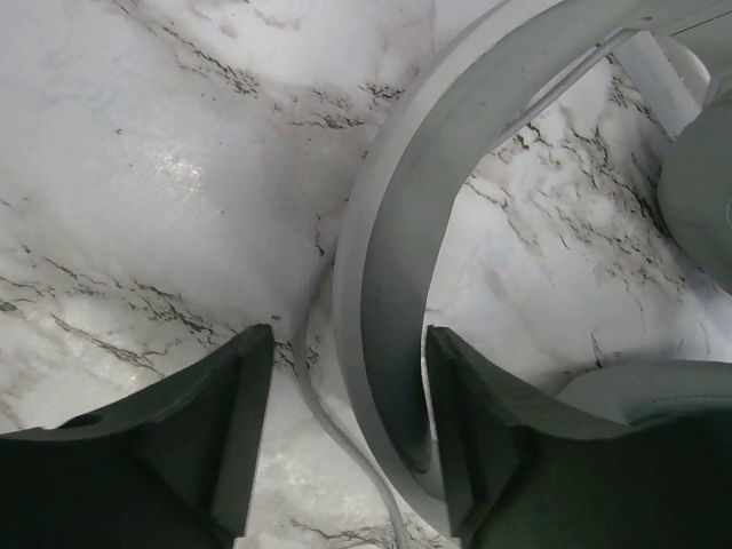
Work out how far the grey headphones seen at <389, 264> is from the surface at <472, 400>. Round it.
4 cm
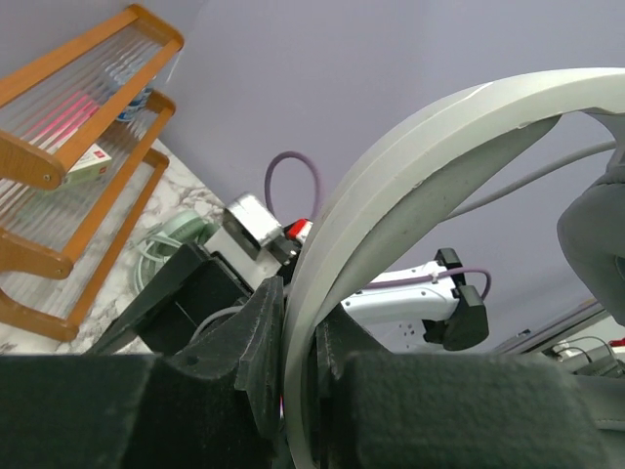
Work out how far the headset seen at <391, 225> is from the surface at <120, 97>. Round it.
54 cm
